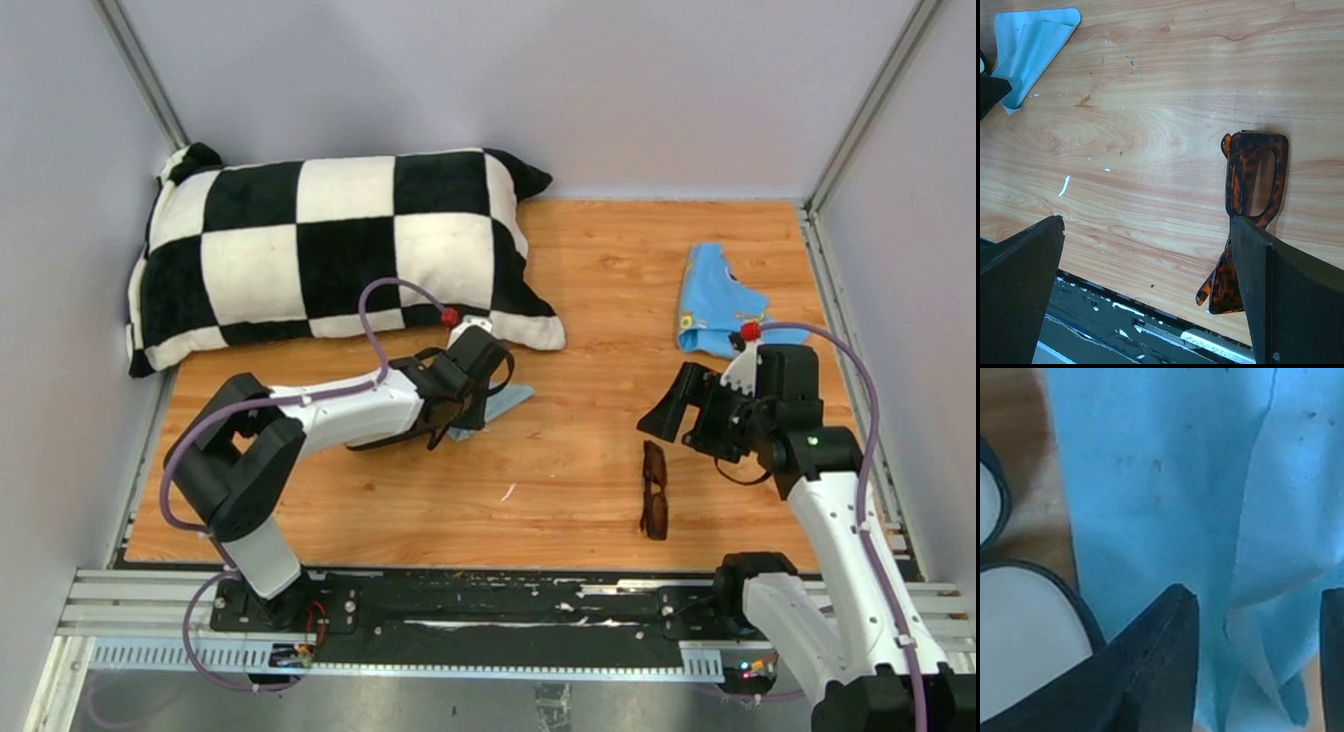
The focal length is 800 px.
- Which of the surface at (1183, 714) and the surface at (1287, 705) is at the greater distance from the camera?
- The surface at (1287, 705).
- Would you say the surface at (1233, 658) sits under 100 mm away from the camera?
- Nope.
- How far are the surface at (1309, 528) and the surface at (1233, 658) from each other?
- 33 mm.
